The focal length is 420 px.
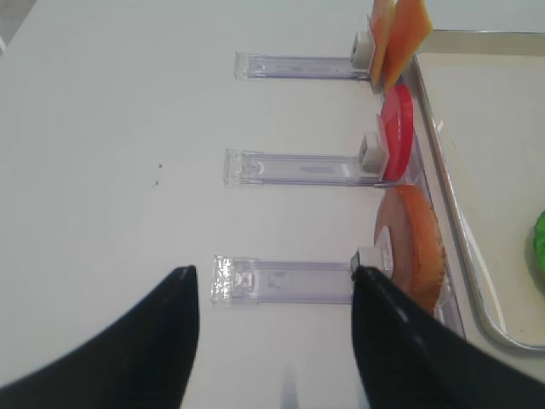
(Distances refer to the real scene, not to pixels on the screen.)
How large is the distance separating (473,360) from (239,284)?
26.8 centimetres

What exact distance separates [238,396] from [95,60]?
397 mm

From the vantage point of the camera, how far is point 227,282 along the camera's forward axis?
0.329m

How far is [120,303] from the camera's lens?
0.319m

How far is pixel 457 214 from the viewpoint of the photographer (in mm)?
355

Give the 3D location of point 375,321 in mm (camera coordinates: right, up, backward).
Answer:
(24, -32, -98)

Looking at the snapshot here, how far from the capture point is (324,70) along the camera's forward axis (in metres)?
0.483

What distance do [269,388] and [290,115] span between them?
26.3 centimetres

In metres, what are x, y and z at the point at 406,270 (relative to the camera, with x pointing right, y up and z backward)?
(0.081, -0.052, -0.254)

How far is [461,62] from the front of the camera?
0.489 metres

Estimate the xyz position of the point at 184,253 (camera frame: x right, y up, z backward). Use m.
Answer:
(-0.073, -0.056, -0.344)

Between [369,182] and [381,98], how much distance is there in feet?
0.385

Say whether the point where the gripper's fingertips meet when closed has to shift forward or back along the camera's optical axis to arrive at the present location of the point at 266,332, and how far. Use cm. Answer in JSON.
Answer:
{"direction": "forward", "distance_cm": 18.7}

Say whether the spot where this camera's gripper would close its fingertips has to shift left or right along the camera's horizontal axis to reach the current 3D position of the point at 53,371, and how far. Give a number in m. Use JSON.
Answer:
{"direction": "left", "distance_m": 0.036}

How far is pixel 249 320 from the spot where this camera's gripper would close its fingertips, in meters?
0.206

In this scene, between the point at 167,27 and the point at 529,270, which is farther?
the point at 167,27

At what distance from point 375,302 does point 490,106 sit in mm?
421

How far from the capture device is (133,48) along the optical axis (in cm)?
50.4

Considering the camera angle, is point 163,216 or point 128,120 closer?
point 163,216

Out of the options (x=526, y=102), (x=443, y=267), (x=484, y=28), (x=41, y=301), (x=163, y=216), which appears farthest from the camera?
(x=484, y=28)

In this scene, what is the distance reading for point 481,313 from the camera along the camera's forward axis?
1.032 feet

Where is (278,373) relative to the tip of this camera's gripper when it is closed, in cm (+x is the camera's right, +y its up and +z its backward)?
(0.2, -10.2, -17.0)

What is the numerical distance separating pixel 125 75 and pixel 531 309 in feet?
1.484

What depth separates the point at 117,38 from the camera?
1.691ft

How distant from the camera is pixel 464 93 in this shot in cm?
45.8

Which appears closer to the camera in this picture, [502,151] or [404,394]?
[404,394]

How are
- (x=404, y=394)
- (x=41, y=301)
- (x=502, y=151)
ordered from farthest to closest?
(x=502, y=151) > (x=41, y=301) > (x=404, y=394)
